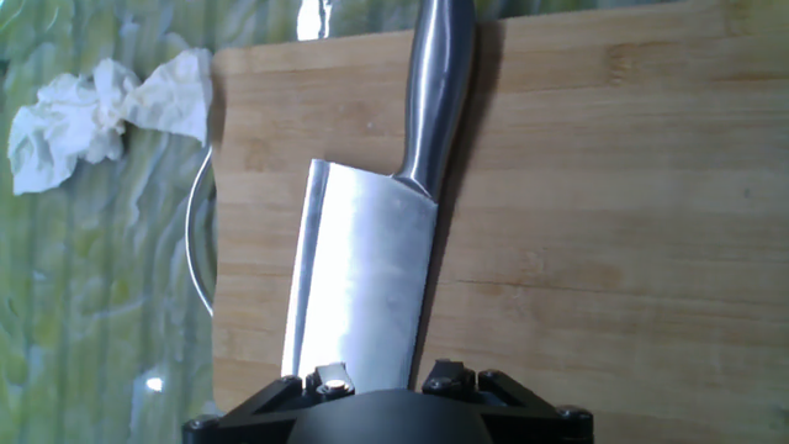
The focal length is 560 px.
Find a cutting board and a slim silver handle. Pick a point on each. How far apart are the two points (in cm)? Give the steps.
Cutting board: at (609, 295), depth ≈ 27.9 cm
Slim silver handle: at (441, 51), depth ≈ 28.2 cm
Offset in the image plane ≈ 14.8 cm
Depth offset = 28.2 - 27.9 = 0.3 cm
Straight-line distance = sqrt(offset in the image plane^2 + depth offset^2) = sqrt(14.8^2 + 0.3^2) = 14.8 cm
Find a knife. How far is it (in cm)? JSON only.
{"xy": [371, 211], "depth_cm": 31.4}
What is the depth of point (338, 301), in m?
0.327
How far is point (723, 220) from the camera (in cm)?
26.0
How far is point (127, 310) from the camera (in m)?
0.414
